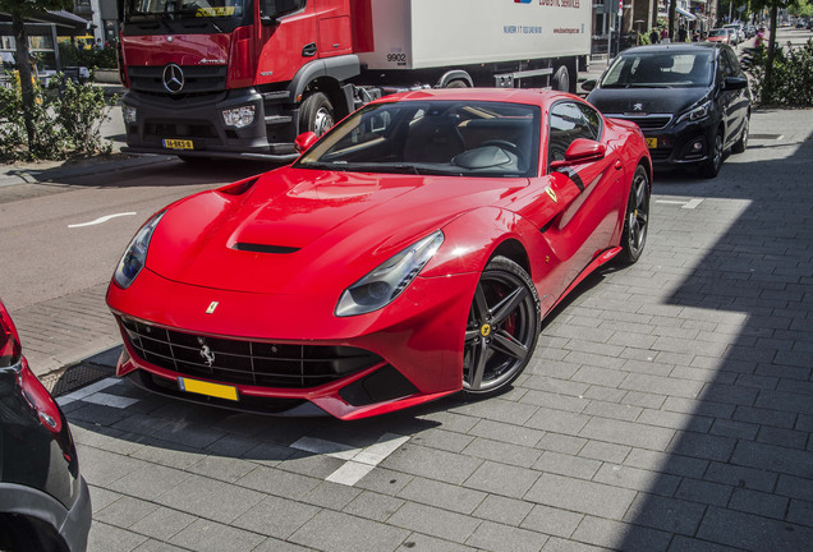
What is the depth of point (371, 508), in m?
3.260
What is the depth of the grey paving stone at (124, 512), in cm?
327.9
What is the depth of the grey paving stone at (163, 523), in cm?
318.6
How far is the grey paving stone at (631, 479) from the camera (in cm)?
341.2
